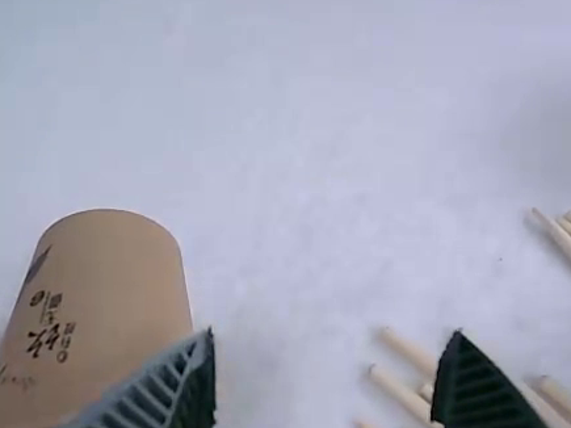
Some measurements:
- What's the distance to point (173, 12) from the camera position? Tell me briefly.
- Depth: 14in.
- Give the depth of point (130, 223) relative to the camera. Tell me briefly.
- Its depth is about 7in.
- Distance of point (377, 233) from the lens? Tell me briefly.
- It's 10in away.
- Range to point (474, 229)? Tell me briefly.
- I'd say 9in.
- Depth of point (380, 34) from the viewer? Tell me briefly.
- I'd estimate 13in.
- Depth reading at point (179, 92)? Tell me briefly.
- It's roughly 12in from the lens.
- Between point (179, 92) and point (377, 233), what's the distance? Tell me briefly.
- 5in or so.
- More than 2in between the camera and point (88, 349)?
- Yep.
